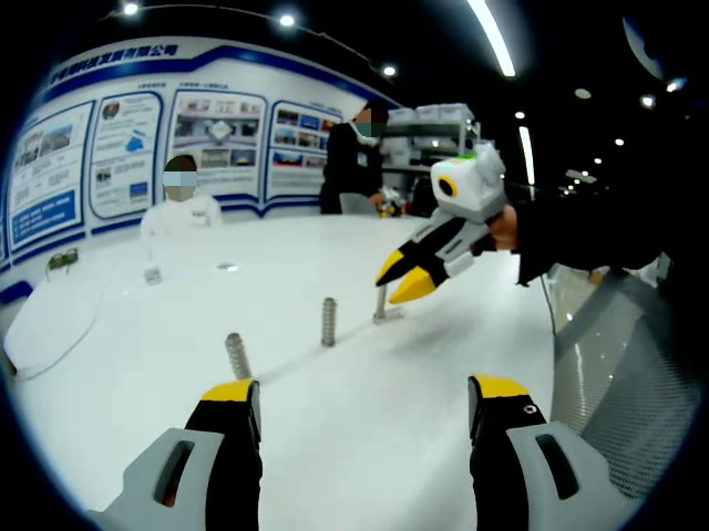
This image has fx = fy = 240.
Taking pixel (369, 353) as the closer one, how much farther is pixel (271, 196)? By about 1.923 m.
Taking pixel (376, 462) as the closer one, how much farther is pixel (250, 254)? By about 0.416 m.
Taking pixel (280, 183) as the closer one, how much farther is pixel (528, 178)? By about 1.389 m.
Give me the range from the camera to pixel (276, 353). 0.233 m from the camera.
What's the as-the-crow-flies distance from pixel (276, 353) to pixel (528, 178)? Estimated: 5.238 m.
